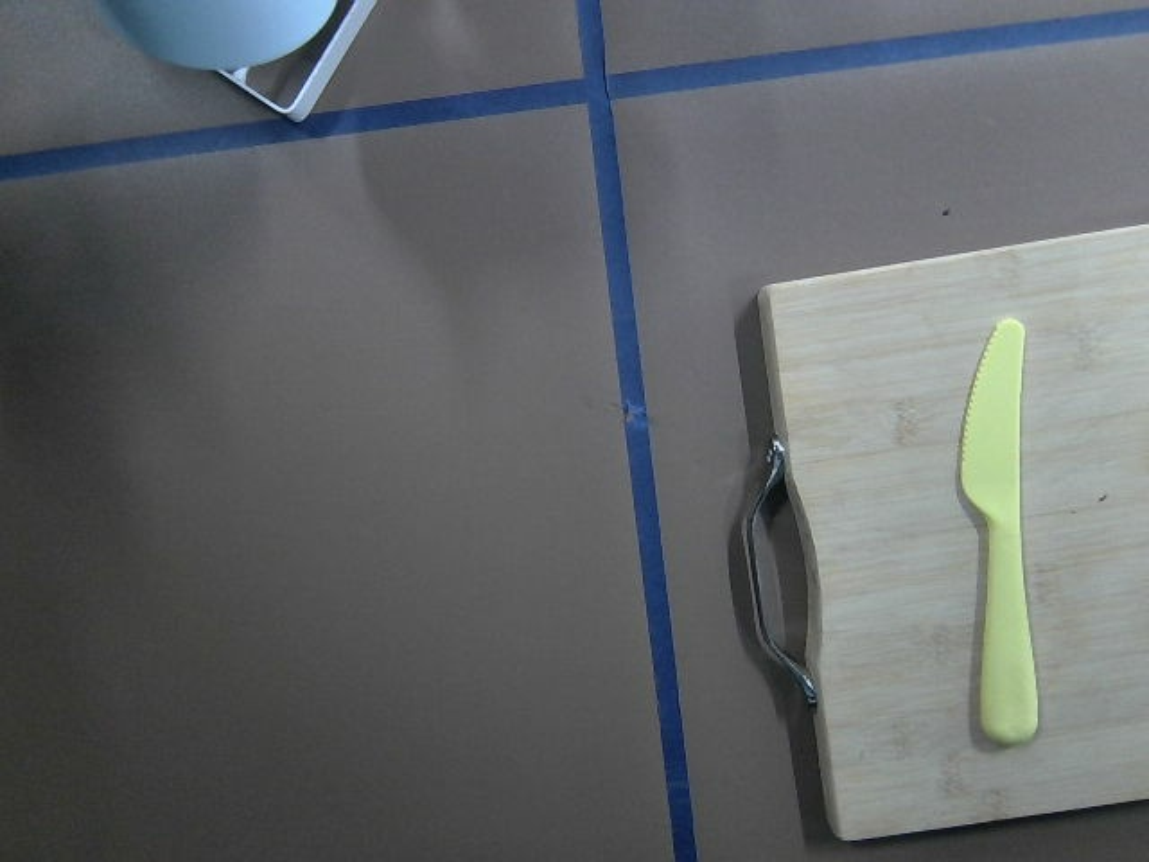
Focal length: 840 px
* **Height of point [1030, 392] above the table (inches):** 0.6
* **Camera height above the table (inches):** 13.6
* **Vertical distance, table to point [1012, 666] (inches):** 0.7
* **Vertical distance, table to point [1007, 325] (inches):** 0.6
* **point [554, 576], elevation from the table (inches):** 0.0
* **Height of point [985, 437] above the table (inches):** 0.6
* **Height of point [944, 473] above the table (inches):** 0.6
